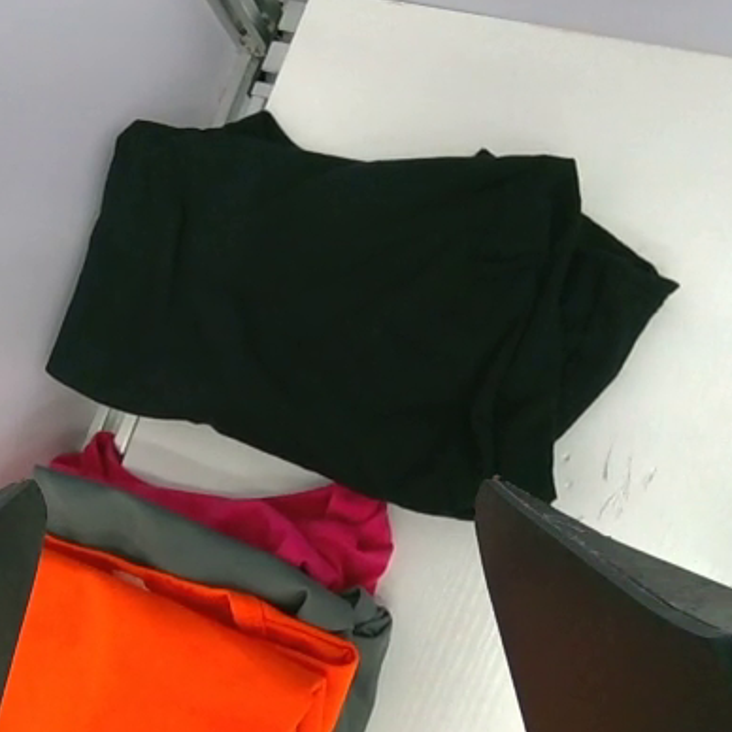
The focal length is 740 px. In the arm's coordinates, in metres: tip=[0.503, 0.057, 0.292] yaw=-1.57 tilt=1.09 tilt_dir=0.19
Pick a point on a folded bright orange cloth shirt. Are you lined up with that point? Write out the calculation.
Folded bright orange cloth shirt: pixel (168, 719)
Where the gripper would land, going straight down: (431, 521)
Error right in the picture ~ -0.119 m
Error up in the picture ~ -0.095 m
Picture right, in the arm's axes = (cos(yaw), sin(yaw)) = (cos(-1.57), sin(-1.57)) = (0.001, -1.000)
Picture up, in the arm's axes = (-sin(yaw), cos(yaw)) = (1.000, 0.001)
Move = error right * picture right + error up * picture up = -0.119 * (0.001, -1.000) + (-0.095) * (1.000, 0.001) = (-0.095, 0.119) m
Goal = tip + move = (0.503, 0.057) + (-0.095, 0.119) = (0.408, 0.176) m
Length of the move = sqrt((-0.095)**2 + 0.119**2) = 0.152 m
Lined up (within 0.02 m)? 0.152 >= 0.02, so no
